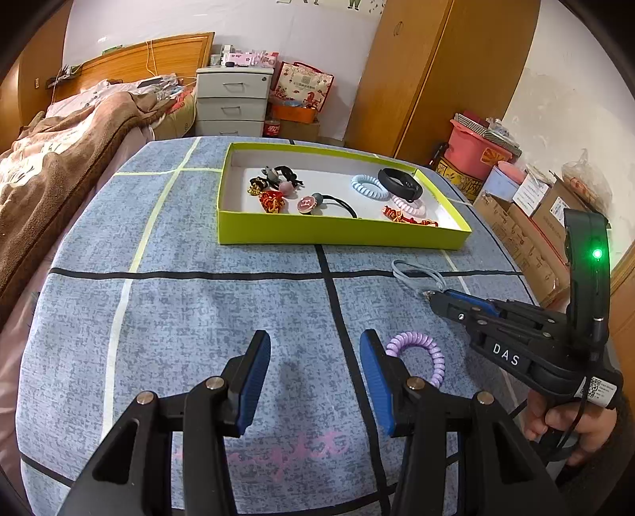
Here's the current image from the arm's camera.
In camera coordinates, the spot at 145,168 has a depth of 24.3cm.
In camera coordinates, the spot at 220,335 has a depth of 14.0cm.
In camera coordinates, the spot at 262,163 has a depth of 28.2cm.
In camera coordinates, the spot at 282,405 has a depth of 12.2cm.
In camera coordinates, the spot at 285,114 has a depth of 128.0cm.
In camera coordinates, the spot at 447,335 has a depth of 17.9cm.
